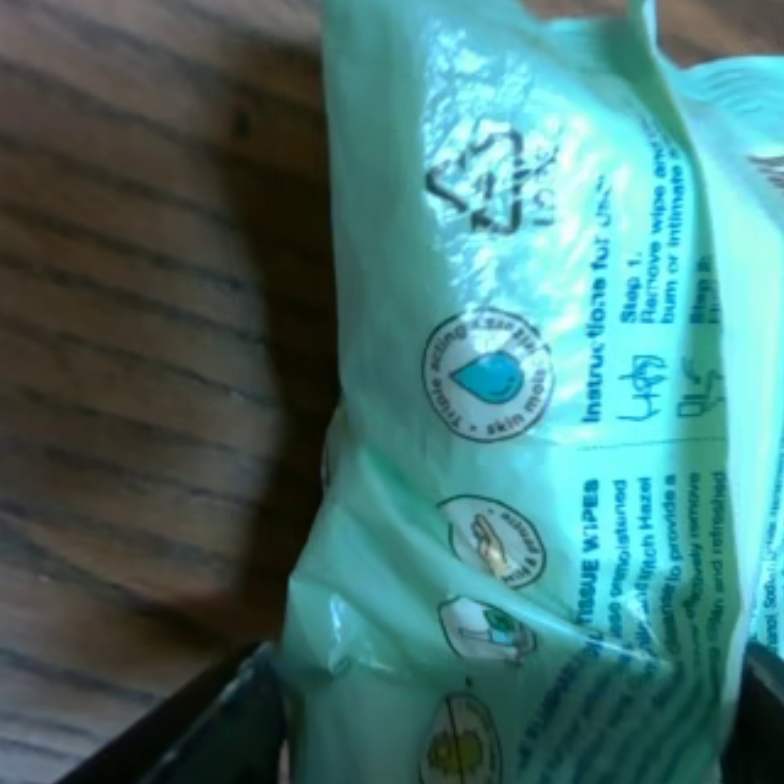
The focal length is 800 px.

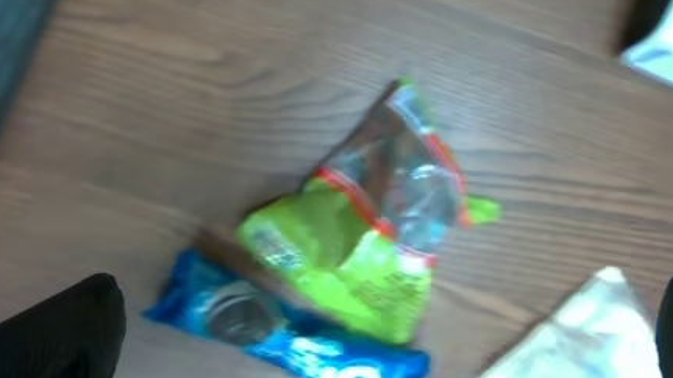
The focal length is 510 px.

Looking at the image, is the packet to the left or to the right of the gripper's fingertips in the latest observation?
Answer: left
